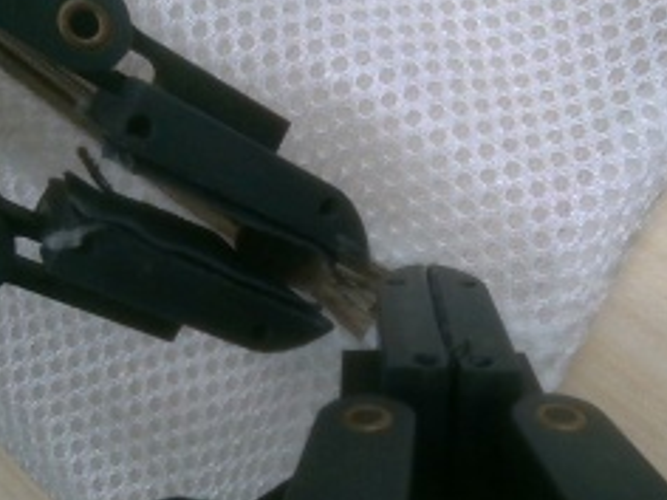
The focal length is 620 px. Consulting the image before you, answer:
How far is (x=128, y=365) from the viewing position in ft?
0.391

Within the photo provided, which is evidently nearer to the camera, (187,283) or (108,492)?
(187,283)

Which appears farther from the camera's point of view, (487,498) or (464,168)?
(464,168)

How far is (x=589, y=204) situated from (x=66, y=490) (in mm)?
113

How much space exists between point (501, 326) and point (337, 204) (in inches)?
1.17

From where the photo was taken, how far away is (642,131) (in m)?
0.103

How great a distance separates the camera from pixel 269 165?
0.280ft

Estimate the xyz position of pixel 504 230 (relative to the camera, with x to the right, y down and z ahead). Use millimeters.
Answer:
(30, -3, 107)

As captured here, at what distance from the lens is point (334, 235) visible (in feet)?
0.296

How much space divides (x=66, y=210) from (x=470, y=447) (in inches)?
2.10

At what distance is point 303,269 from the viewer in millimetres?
97

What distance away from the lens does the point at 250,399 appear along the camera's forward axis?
0.370 ft

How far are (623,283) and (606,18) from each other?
0.047 metres

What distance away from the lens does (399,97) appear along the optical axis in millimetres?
114

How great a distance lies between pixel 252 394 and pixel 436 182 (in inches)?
2.01

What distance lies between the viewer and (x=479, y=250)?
0.354 ft

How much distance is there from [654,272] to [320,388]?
0.204ft

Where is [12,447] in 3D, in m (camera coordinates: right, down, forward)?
(-0.065, 0.041, 0.127)

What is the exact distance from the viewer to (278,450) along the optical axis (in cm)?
10.5

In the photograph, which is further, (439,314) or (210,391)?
(210,391)

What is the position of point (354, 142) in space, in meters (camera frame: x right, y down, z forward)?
(0.004, -0.020, 0.115)
